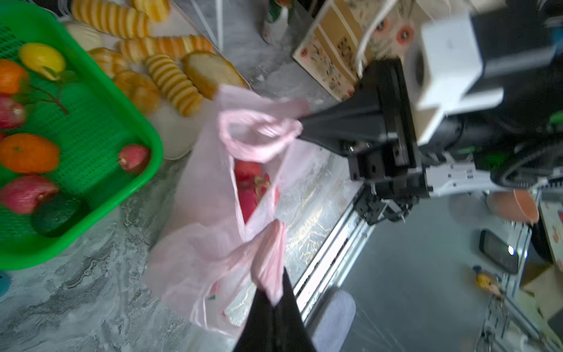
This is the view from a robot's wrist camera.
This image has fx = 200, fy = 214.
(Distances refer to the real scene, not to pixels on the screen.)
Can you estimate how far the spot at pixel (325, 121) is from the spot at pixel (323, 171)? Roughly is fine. 38 centimeters
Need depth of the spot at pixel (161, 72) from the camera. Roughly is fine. 43 centimeters
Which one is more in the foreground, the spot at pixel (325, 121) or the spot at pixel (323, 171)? the spot at pixel (325, 121)
